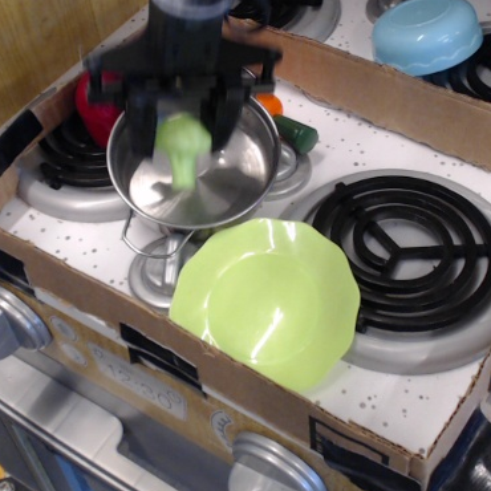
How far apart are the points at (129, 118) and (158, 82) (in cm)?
2.5
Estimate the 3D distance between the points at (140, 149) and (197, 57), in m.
0.070
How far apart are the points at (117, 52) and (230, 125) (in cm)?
7.3
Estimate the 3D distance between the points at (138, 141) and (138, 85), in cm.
3.5
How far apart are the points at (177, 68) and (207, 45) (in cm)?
2.0
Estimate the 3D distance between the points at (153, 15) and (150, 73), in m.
0.034
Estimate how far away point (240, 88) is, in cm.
42.9
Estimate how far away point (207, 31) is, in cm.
38.9
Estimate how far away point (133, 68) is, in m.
0.406
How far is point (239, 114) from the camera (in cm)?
43.7
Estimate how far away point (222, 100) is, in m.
0.426
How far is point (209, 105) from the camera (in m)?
0.455
